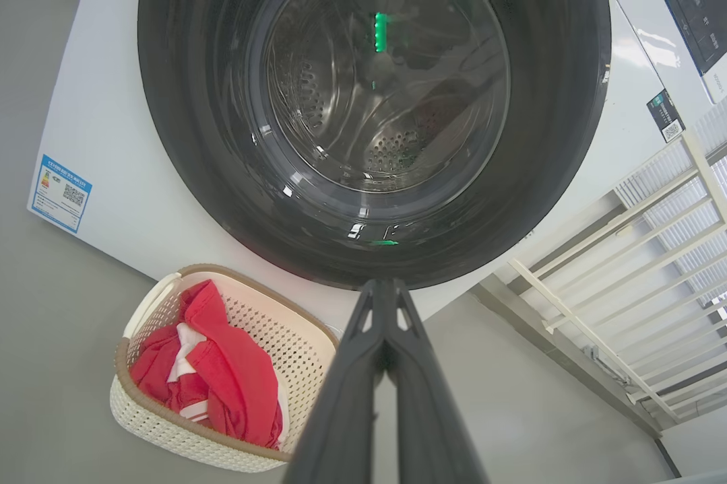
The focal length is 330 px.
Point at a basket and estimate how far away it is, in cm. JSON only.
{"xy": [294, 338], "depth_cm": 55.0}
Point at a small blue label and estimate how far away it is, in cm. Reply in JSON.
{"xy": [61, 193], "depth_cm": 44.0}
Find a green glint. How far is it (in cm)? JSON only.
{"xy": [381, 20], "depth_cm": 34.5}
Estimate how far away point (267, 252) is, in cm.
43.6
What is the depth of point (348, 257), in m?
0.45
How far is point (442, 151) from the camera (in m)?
0.41
